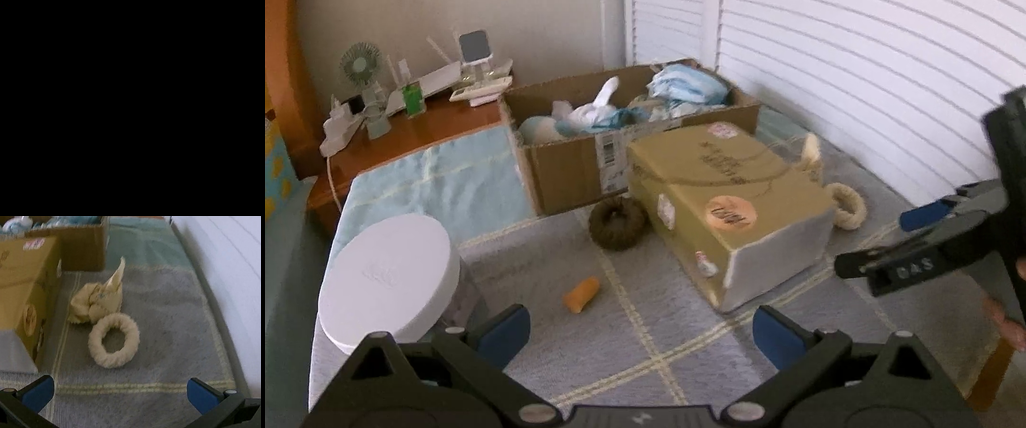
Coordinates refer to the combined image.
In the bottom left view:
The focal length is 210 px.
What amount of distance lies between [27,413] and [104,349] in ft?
0.317

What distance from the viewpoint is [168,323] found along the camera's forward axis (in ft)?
0.638

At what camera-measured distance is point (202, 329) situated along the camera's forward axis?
0.642ft

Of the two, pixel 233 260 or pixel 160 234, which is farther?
pixel 160 234

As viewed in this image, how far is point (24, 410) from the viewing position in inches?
2.67

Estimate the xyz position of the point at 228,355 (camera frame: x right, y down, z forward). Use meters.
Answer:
(0.100, 0.032, 0.190)

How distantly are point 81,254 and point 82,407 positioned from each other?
168 mm

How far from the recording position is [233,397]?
83 mm

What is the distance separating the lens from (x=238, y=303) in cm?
19.6

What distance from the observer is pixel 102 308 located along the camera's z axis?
179 mm

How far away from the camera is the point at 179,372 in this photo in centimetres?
16.4

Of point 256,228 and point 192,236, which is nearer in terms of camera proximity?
point 256,228

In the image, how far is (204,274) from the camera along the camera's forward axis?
0.921 feet

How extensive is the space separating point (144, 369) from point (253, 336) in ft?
0.351

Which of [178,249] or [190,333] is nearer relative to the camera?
[190,333]

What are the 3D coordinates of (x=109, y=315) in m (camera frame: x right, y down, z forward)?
(-0.018, -0.005, 0.176)

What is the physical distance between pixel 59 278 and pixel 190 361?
160mm
